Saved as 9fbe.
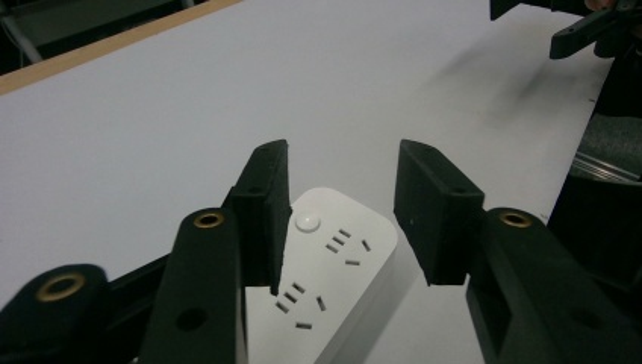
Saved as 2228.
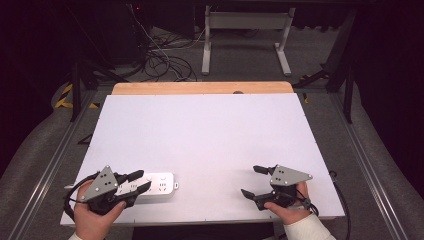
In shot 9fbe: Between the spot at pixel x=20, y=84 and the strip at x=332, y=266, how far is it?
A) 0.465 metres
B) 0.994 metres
A)
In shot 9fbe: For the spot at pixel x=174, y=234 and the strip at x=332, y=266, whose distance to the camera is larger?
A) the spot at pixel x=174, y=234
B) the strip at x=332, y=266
A)
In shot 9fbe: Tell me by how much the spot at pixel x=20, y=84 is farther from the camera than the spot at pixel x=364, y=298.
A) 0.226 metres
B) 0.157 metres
A)
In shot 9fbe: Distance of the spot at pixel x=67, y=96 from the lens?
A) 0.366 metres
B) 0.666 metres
A)
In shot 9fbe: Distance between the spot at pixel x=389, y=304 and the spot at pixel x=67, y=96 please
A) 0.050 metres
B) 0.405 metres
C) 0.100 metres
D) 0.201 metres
B)
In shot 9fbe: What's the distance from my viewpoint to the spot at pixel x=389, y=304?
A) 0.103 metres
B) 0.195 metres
B)
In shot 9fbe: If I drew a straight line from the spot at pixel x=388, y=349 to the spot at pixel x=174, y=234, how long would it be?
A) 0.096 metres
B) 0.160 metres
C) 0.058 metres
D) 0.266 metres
B)
